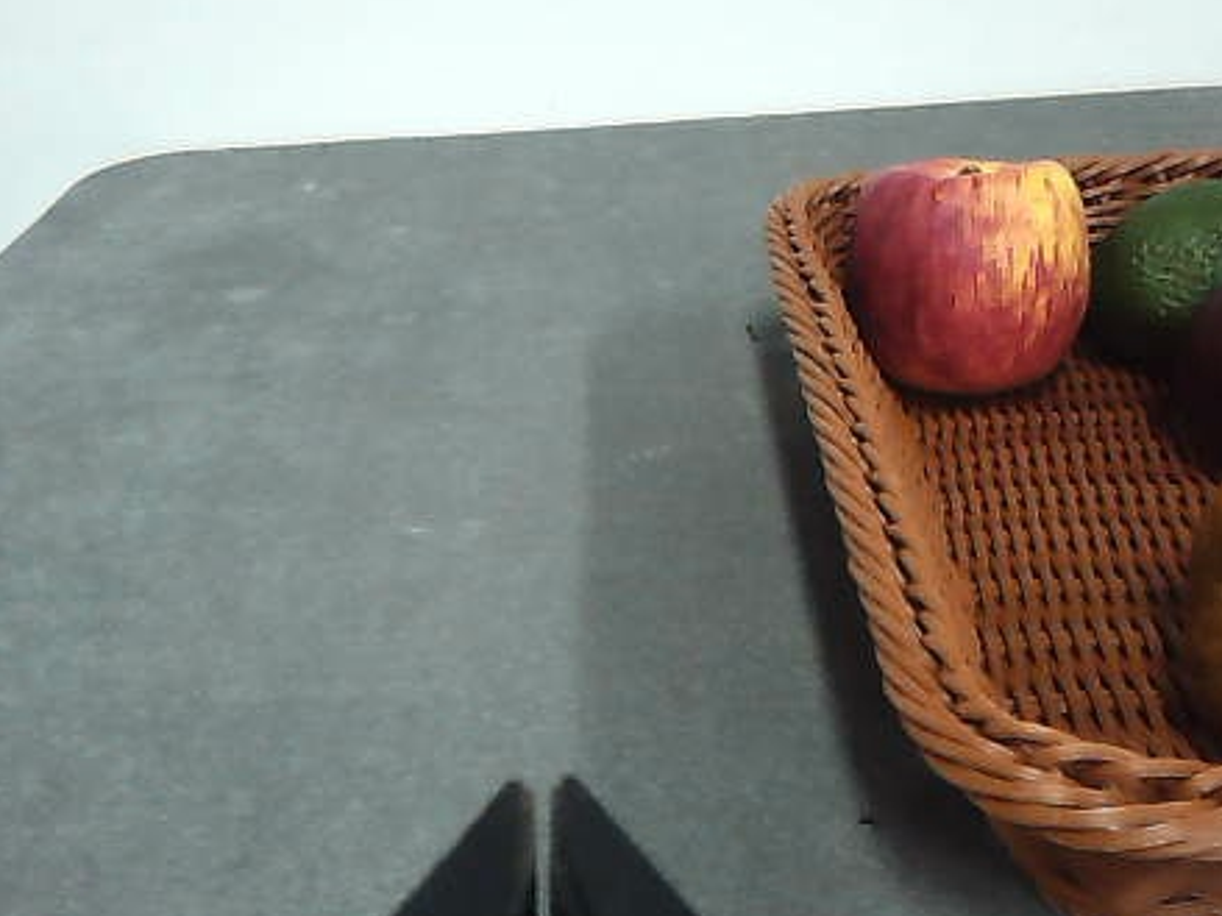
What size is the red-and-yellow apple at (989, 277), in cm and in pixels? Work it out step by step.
Actual size ≈ 6.7 cm
Edge pixels: (850, 277), (1089, 277)
Size in pixels = 1089 - 850 = 239 px
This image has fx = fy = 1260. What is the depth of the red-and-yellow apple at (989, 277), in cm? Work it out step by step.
Depth = focal length × actual size / size in pixels = 1260 × 6.7 / 239 = 35.3 cm
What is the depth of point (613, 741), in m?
0.296
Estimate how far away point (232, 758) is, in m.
0.300
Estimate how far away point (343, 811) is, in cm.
28.4
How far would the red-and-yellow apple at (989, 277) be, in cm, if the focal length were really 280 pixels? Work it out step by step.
Depth = focal length × actual size / size in pixels = 280 × 6.7 / 239 = 7.8 cm
